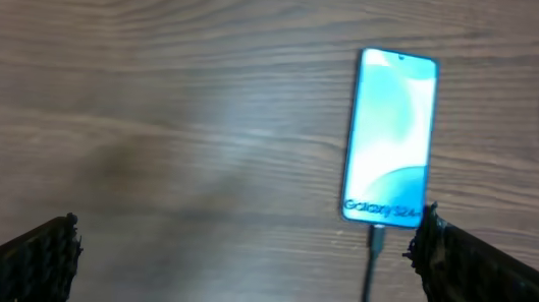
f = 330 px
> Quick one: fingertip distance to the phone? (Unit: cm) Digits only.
25
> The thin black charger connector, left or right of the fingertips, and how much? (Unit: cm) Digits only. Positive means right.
13
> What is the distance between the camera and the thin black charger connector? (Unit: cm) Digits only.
29
